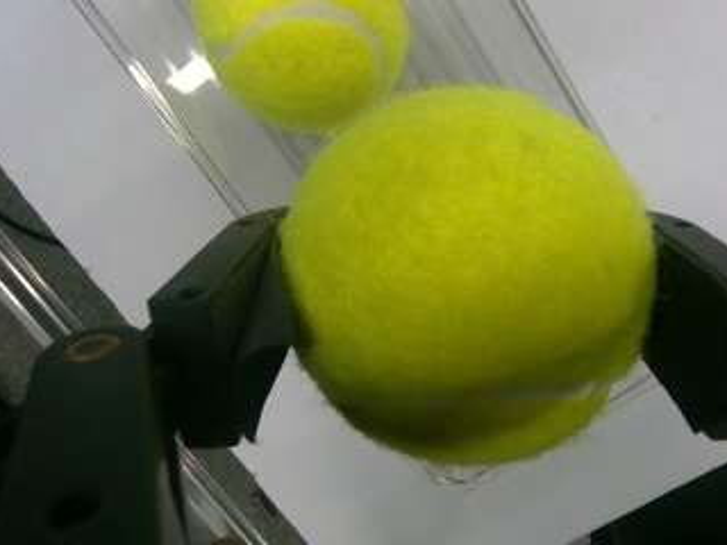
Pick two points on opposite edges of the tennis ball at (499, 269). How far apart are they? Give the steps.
Actual span ≈ 6.4 cm
Edge pixels: (295, 307), (650, 242)
Apparent span = √((650 − 295)² + (307 − 242)²) = 361 px
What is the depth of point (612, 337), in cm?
8.1
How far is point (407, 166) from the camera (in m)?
0.079
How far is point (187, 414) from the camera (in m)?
0.078
